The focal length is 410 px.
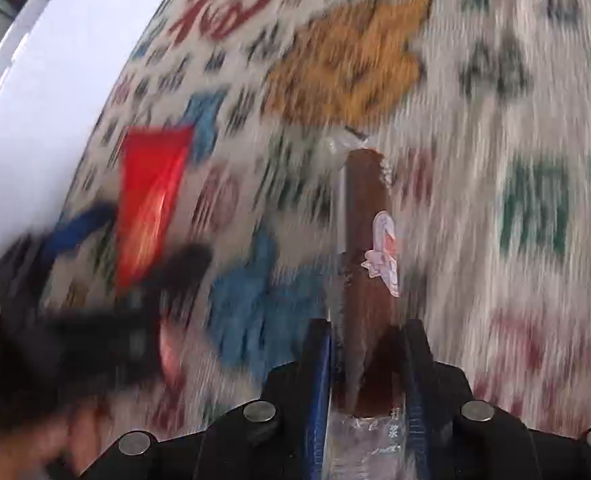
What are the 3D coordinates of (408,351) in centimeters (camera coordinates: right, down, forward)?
(2.8, 2.8, 9.8)

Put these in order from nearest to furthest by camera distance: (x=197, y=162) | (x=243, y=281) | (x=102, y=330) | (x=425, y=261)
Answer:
(x=425, y=261), (x=102, y=330), (x=243, y=281), (x=197, y=162)

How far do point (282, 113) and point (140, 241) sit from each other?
9.4 centimetres

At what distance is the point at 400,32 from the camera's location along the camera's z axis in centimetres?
17.7

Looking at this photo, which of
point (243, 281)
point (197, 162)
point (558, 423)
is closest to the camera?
point (558, 423)

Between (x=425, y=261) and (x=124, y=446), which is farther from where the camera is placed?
(x=425, y=261)

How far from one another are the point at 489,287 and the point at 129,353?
0.463 ft

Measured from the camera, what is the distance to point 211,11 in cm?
28.6

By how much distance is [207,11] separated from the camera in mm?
290

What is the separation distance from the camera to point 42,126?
277 millimetres

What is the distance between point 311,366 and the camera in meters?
0.10

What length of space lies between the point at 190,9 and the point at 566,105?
30.8 centimetres

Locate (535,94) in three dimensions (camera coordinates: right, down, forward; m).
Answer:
(0.091, -0.056, 0.132)

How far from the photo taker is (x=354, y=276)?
0.12 metres

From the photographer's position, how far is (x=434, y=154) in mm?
151

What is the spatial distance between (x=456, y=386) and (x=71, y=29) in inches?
14.07

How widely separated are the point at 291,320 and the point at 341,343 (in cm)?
5.1

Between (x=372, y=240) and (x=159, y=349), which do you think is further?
(x=159, y=349)

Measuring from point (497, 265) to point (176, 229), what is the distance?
16.6 centimetres

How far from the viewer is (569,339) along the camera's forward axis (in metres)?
0.11

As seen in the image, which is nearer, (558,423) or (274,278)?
(558,423)

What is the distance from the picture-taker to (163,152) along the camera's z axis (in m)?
0.20

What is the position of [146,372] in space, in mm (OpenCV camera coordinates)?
(-64, 55, 159)
